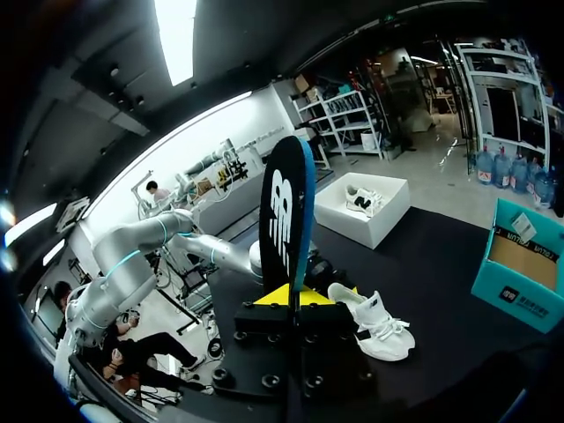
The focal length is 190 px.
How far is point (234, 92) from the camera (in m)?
3.826
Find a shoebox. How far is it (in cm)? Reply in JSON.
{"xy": [365, 229], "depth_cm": 62.3}
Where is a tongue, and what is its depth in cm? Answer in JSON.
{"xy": [371, 312], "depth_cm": 35.3}
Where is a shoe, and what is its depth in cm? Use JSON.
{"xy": [363, 200], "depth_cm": 83.1}
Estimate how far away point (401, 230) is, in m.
0.660
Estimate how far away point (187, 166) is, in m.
3.904
